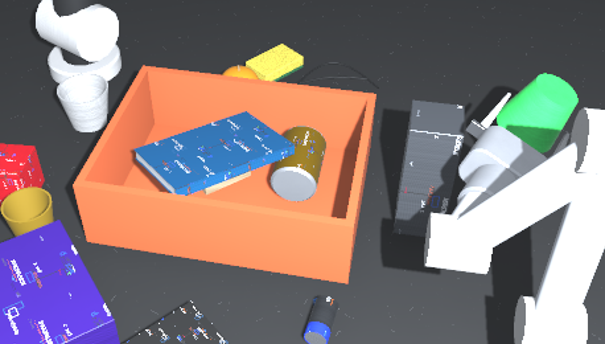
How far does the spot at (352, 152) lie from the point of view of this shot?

The camera is 1275 millimeters from the spot at (352, 152).

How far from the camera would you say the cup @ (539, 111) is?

997 millimeters from the camera.

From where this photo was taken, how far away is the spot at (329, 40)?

I'd estimate 1536 millimeters.

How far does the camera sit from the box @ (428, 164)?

Depth: 1040 millimeters.

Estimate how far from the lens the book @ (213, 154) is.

Estimated at 1128 millimeters.

